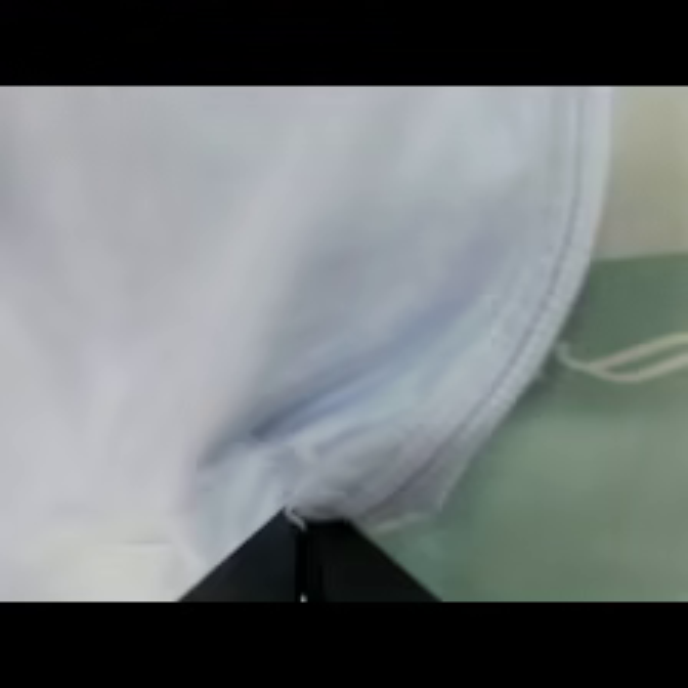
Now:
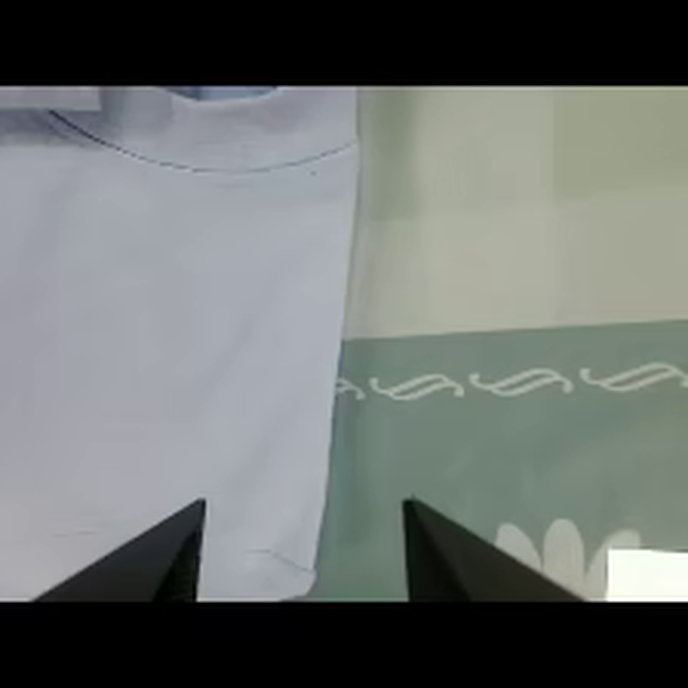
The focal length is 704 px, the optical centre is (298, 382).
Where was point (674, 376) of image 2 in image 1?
out of view
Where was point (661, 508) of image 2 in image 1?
out of view
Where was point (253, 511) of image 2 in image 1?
hidden
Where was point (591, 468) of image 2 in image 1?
out of view
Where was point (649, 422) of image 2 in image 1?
out of view
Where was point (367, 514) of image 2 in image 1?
[537, 572]
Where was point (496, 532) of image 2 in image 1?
out of view
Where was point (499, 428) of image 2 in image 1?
out of view
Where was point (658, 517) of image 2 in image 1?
out of view
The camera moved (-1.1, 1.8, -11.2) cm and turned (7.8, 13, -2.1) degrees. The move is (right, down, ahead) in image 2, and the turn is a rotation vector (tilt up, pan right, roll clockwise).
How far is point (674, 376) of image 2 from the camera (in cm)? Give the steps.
Same point in image 1: out of view, so can't triangulate
Estimated depth ≈ 23.1 cm
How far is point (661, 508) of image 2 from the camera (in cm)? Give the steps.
Same point in image 1: out of view, so can't triangulate
Estimated depth ≈ 24.8 cm
